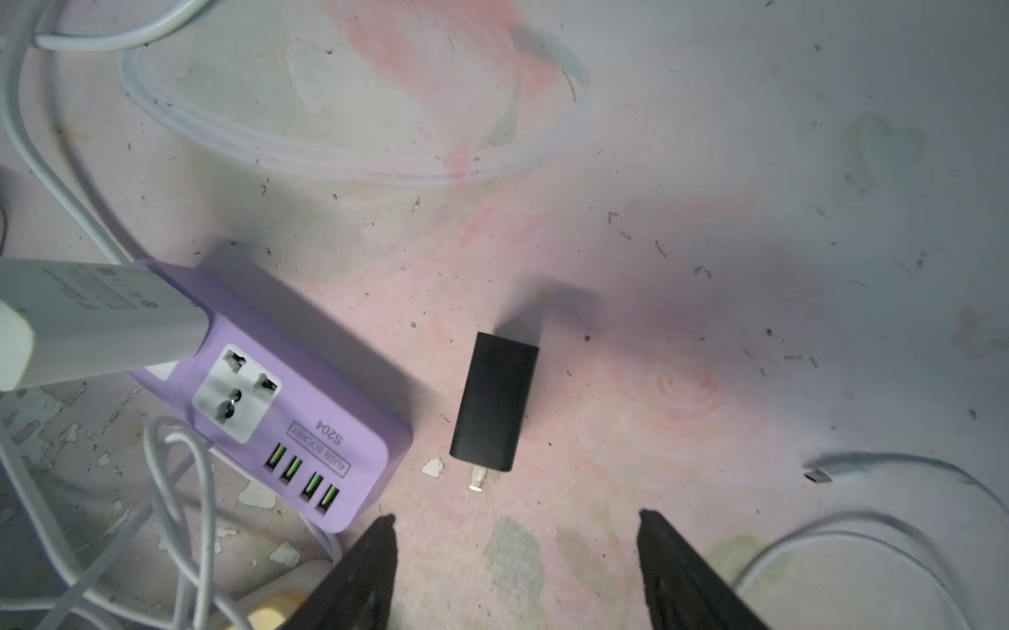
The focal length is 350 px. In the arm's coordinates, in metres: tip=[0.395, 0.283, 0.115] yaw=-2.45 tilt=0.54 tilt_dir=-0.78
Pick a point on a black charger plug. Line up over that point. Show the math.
Black charger plug: at (494, 403)
Spot straight below the gripper: (521, 441)
Offset right in the image ~ -0.011 m
Offset up in the image ~ 0.024 m
Image right, in the arm's axes = (cos(yaw), sin(yaw)) = (cos(-2.45), sin(-2.45)) = (-0.770, -0.638)
Image up, in the arm's axes = (-sin(yaw), cos(yaw)) = (0.638, -0.770)
Move = offset right * image right + offset up * image up = -0.011 * (-0.770, -0.638) + 0.024 * (0.638, -0.770) = (0.024, -0.011) m
Goal = tip + move = (0.395, 0.283) + (0.024, -0.011) = (0.419, 0.272) m
Distance to move = sqrt(0.024**2 + (-0.011)**2) = 0.026 m
Lined up before moving (within 0.02 m)? 0.026 >= 0.02, so no
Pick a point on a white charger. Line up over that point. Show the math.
White charger: at (92, 322)
Spot straight below the gripper: (521, 441)
Offset right in the image ~ -0.153 m
Offset up in the image ~ 0.052 m
Image right, in the arm's axes = (cos(yaw), sin(yaw)) = (cos(-2.45), sin(-2.45)) = (-0.770, -0.638)
Image up, in the arm's axes = (-sin(yaw), cos(yaw)) = (0.638, -0.770)
Move = offset right * image right + offset up * image up = -0.153 * (-0.770, -0.638) + 0.052 * (0.638, -0.770) = (0.151, 0.058) m
Goal = tip + move = (0.395, 0.283) + (0.151, 0.058) = (0.546, 0.341) m
Distance to move = sqrt(0.151**2 + 0.058**2) = 0.162 m
Lined up before moving (within 0.02 m)? 0.162 >= 0.02, so no
